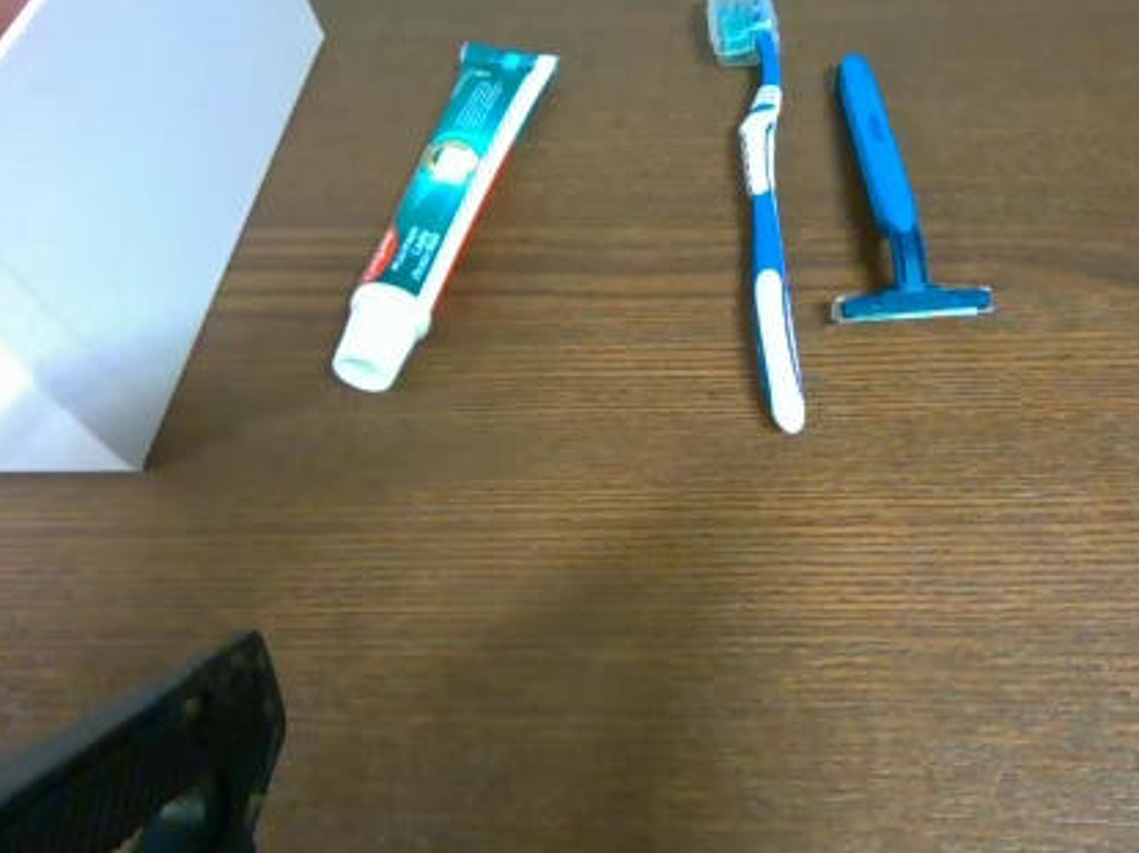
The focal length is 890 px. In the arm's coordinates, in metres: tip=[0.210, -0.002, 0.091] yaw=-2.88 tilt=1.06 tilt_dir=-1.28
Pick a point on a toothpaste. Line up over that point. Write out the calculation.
Toothpaste: pixel (503, 75)
Where the gripper would land: (723, 837)
Gap right in the picture: about -0.077 m
Gap up in the picture: about 0.234 m
Picture right, in the arm's axes = (cos(yaw), sin(yaw)) = (cos(-2.88), sin(-2.88)) = (-0.966, -0.259)
Picture up, in the arm's axes = (-sin(yaw), cos(yaw)) = (0.259, -0.966)
Move = gap right * picture right + gap up * picture up = -0.077 * (-0.966, -0.259) + 0.234 * (0.259, -0.966) = (0.135, -0.206) m
New position = tip + move = (0.210, -0.002) + (0.135, -0.206) = (0.345, -0.208) m
Distance to move = sqrt(0.135^2 + (-0.206)^2) = 0.246 m
Lined up to begin with (within 0.02 m)? 0.246 >= 0.02, so no
